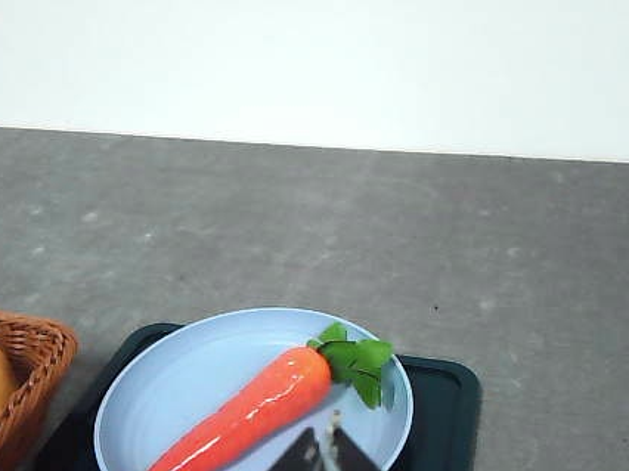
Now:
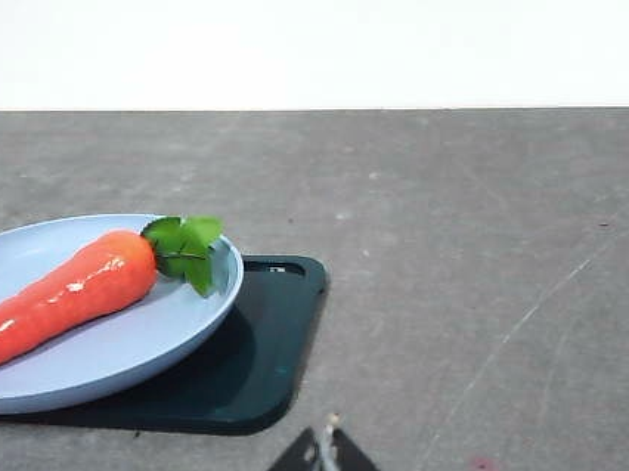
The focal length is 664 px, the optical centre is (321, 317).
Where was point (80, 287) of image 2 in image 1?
[271, 405]
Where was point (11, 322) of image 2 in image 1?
[216, 440]
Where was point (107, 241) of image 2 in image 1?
[290, 358]
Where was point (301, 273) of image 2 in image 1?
[457, 384]
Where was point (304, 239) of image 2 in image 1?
[452, 333]
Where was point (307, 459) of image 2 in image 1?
on the gripper
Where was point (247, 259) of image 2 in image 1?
[404, 363]
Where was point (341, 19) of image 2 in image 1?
[483, 71]
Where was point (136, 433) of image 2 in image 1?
out of view
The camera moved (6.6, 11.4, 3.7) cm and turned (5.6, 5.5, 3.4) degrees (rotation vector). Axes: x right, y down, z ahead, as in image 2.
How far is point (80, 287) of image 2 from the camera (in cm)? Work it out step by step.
Match in image 1: (271, 405)
Lens distortion: small
Corrected for the turn = (271, 405) rotated by (-5.6, -5.5, -3.4) degrees = (212, 478)
Disparity in y = 478 - 287 = 191 px
Pixels from centre = 478 - 317 = 161 px
Depth = (focal length * move down - pixels from centre * move ahead) / disparity = (664 * 11.4 - 161 * 3.7) / 191 = (7569.6 - 595.7) / 191 = 6973.9 / 191 = 36.5 cm
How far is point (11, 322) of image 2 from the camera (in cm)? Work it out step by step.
Match in image 1: (216, 440)
Lens distortion: small
Corrected for the turn = (216, 440) rotated by (-5.6, -5.5, -3.4) degrees = (156, 520)
Disparity in y = 520 - 322 = 198 px
Pixels from centre = 520 - 317 = 203 px
Depth = (focal length * move down - pixels from centre * move ahead) / disparity = (664 * 11.4 - 203 * 3.7) / 198 = (7569.6 - 751.1) / 198 = 6818.5 / 198 = 34.4 cm
